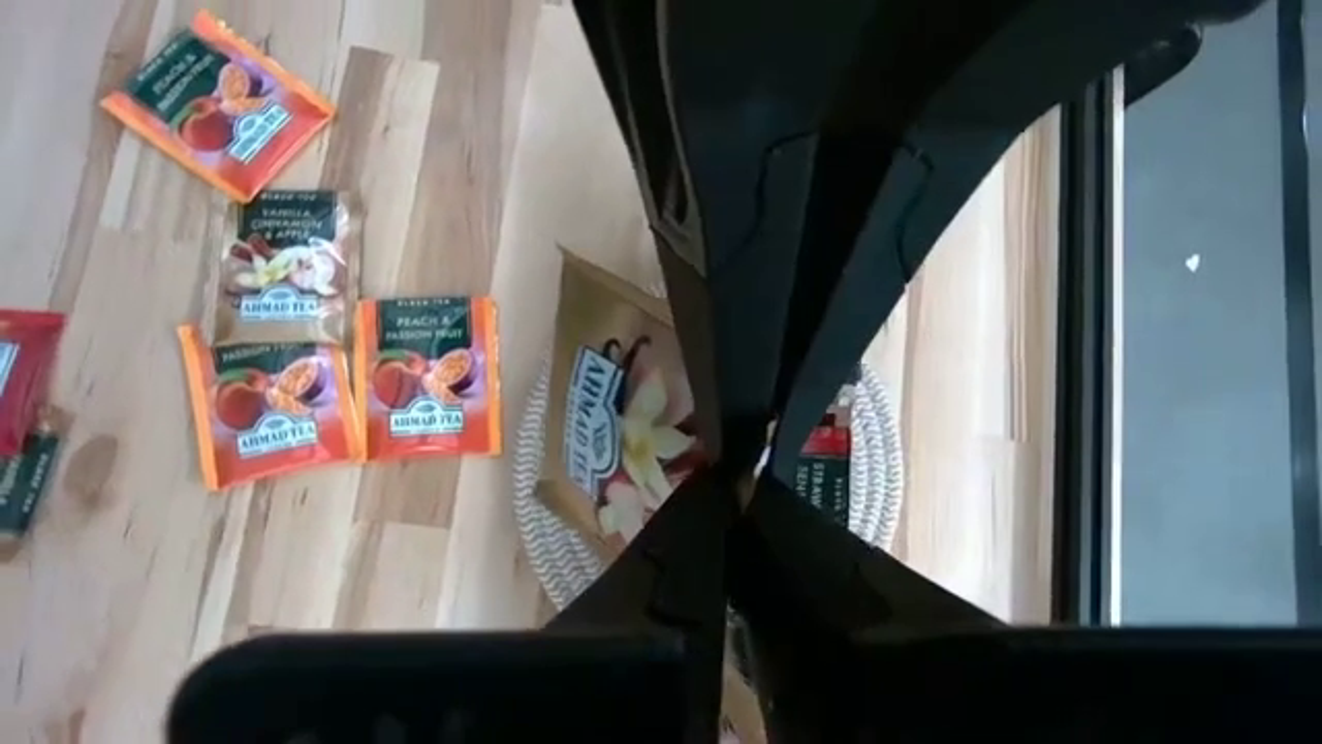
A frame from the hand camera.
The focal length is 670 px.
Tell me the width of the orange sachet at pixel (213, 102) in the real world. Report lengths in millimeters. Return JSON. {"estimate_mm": 78}
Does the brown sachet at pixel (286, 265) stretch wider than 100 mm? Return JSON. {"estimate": false}
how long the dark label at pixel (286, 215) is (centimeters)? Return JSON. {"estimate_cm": 4}
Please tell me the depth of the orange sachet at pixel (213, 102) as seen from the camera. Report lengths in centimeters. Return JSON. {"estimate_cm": 31}
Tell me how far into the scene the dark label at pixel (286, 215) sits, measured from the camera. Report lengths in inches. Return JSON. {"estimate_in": 12}
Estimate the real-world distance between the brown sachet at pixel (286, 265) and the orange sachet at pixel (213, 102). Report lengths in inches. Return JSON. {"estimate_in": 3}
